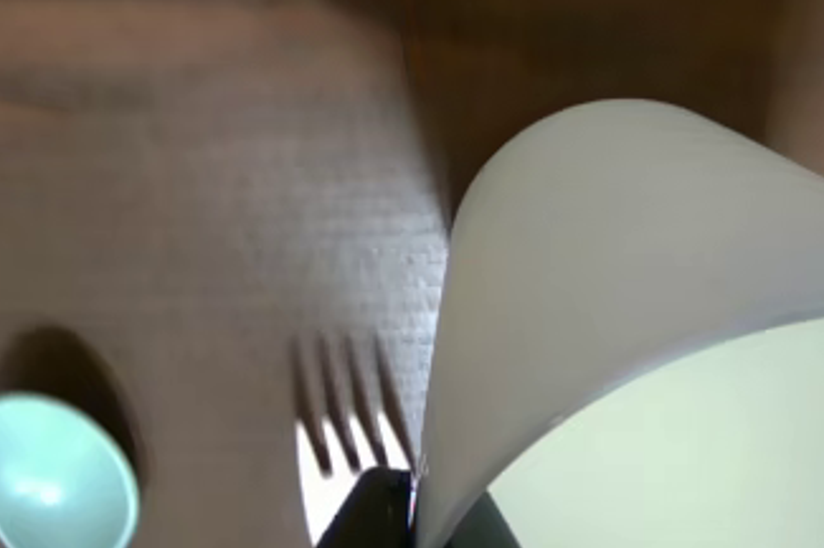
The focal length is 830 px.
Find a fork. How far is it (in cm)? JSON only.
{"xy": [368, 432], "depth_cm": 17.4}
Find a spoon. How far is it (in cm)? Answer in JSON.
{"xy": [59, 495], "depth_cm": 17.2}
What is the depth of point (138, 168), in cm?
14.7
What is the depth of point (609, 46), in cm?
13.8
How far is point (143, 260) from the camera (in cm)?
15.6
